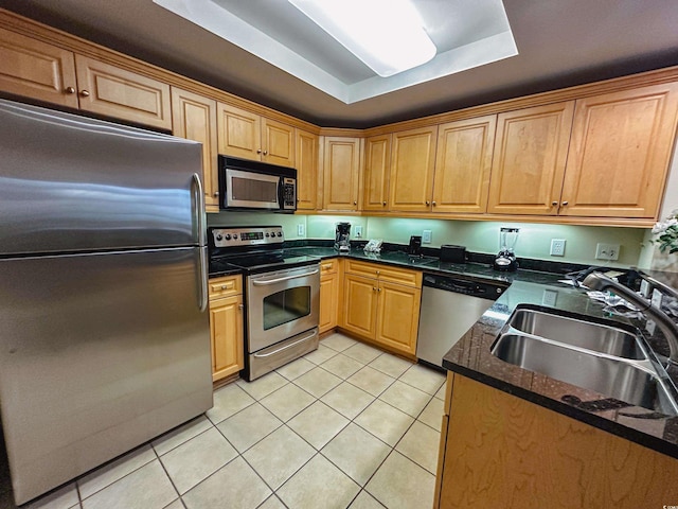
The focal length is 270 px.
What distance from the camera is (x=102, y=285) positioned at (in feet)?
4.20

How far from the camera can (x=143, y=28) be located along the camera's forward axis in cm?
150

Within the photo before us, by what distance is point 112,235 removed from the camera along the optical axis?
128 cm

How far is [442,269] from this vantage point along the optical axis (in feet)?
7.22

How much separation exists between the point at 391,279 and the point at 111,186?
2043 millimetres

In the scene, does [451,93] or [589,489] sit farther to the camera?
[451,93]

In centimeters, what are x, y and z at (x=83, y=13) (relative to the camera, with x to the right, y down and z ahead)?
(-132, -124, 140)

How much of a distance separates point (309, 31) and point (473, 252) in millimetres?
2175

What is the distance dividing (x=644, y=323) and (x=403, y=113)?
2296 mm

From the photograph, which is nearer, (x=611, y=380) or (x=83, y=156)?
(x=611, y=380)

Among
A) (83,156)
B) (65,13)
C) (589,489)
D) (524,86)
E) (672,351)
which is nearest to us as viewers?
(589,489)

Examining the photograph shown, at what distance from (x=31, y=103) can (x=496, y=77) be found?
2755mm

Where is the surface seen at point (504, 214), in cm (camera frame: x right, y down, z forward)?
(130, -31, 213)

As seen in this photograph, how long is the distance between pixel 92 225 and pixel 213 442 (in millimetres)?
1337

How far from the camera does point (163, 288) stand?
1.48m

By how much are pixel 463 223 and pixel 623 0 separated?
63.8 inches

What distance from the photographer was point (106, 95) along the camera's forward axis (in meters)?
1.53

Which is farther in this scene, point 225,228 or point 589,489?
point 225,228

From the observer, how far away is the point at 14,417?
3.76 ft

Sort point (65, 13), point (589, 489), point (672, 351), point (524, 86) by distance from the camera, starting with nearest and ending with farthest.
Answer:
point (589, 489) → point (672, 351) → point (65, 13) → point (524, 86)

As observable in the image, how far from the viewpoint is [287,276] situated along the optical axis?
2252mm

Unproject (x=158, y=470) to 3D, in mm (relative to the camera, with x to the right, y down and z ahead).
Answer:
(-939, 1121, 1416)

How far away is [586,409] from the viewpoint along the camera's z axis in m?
0.66
